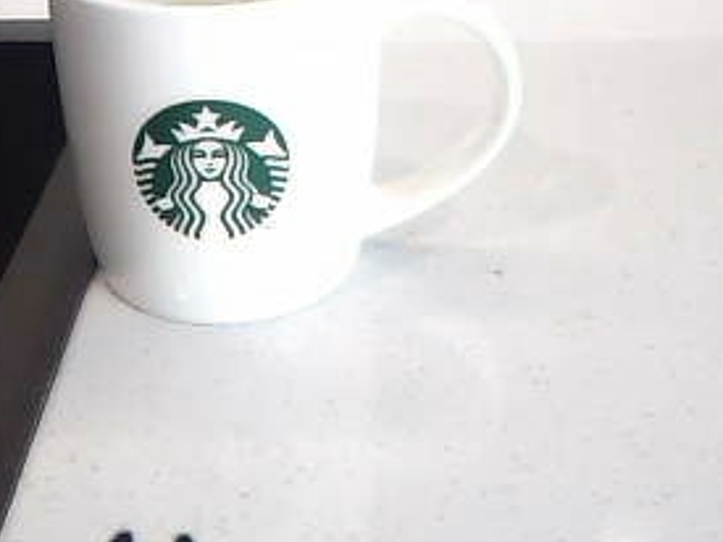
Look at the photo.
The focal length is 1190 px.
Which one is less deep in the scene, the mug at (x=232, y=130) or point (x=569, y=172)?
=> mug at (x=232, y=130)
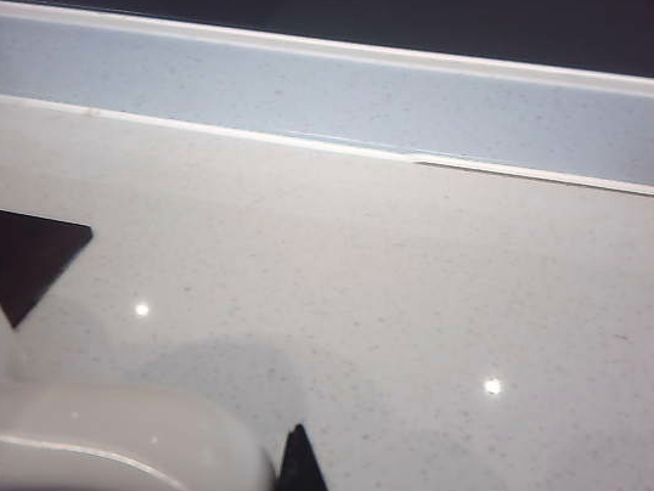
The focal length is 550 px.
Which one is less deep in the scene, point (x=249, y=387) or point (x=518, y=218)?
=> point (x=249, y=387)
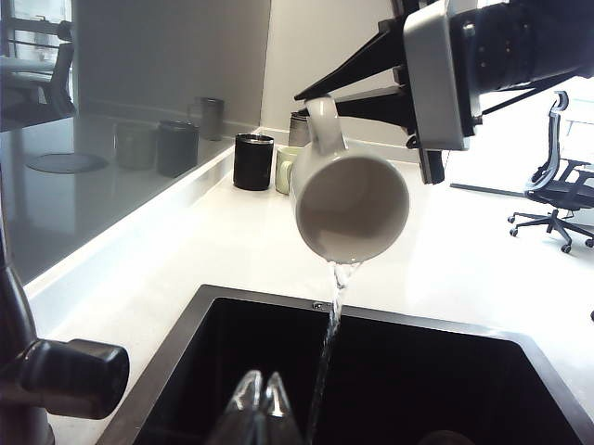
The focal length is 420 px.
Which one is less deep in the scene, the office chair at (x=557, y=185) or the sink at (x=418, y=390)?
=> sink
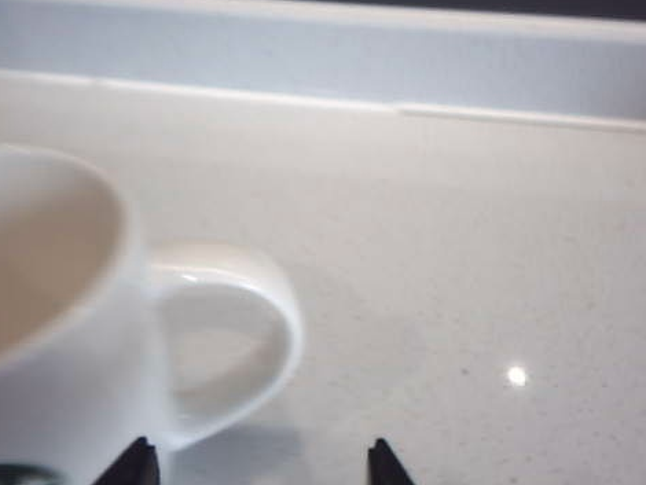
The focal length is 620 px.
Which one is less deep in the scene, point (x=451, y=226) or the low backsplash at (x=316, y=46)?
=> point (x=451, y=226)
